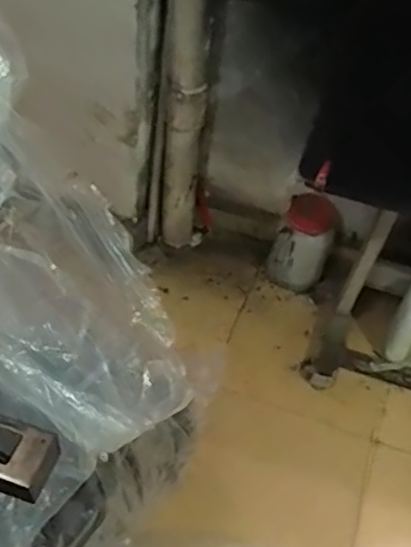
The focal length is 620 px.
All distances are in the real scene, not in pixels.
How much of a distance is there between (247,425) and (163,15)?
43.98 inches

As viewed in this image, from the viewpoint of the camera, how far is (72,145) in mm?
1784

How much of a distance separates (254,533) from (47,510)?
919mm

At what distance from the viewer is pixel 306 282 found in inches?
81.76

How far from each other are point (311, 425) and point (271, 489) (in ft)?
0.767

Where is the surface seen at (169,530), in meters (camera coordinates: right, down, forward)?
(-0.088, 0.632, 1.459)

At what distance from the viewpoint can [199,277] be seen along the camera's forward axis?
206.7cm

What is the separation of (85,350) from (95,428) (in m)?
0.093

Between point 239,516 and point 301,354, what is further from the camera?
point 301,354

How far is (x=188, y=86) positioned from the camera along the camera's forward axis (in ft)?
5.918

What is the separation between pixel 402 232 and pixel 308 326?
38.8 cm

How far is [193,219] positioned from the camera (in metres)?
2.137

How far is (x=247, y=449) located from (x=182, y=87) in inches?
39.40

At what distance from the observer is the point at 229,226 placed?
2.145m

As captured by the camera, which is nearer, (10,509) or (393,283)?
(10,509)

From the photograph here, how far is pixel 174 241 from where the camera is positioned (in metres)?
2.180

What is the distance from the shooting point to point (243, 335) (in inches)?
75.46

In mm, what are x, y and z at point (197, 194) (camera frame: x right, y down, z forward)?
(-29, -251, 2078)

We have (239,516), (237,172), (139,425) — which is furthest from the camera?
(237,172)

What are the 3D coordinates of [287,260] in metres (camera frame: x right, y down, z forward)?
(0.264, -0.037, 2.053)

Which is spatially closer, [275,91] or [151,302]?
[151,302]

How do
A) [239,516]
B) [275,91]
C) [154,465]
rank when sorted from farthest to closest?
1. [275,91]
2. [239,516]
3. [154,465]

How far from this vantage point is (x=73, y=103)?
1692mm
